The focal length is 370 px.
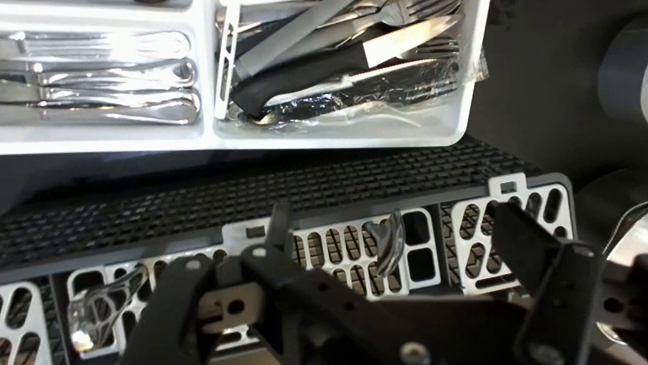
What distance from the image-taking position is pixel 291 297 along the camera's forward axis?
0.310 feet

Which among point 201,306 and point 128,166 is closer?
point 201,306

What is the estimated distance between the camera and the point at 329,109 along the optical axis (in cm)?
31.9

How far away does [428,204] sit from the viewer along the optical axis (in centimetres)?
25.9

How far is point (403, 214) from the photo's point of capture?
10.28 inches

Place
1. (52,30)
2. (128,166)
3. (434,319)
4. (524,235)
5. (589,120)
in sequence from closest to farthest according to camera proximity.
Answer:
1. (434,319)
2. (524,235)
3. (52,30)
4. (128,166)
5. (589,120)

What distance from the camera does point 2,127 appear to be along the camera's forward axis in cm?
29.8

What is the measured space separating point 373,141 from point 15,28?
28.6 centimetres

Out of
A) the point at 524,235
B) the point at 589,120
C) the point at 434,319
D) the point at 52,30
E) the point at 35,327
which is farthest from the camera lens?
the point at 589,120

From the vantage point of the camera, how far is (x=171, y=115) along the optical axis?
316 millimetres

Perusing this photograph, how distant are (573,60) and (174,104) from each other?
385 millimetres

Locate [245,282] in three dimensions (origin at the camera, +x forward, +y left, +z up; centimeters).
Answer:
(11.0, 2.4, -2.9)

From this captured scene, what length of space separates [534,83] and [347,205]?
255 mm

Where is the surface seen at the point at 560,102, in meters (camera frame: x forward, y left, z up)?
(0.387, -0.243, 0.085)

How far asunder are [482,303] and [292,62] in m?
0.253

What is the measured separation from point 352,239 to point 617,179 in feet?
1.124

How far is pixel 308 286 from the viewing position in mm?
94

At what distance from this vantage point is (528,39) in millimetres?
358

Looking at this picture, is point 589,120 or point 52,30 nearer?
point 52,30

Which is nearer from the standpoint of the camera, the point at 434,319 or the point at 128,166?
the point at 434,319

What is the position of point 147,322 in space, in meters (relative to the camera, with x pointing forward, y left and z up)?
(0.086, 0.042, -0.032)

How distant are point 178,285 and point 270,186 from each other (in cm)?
21.8

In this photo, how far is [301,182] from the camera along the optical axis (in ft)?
1.035
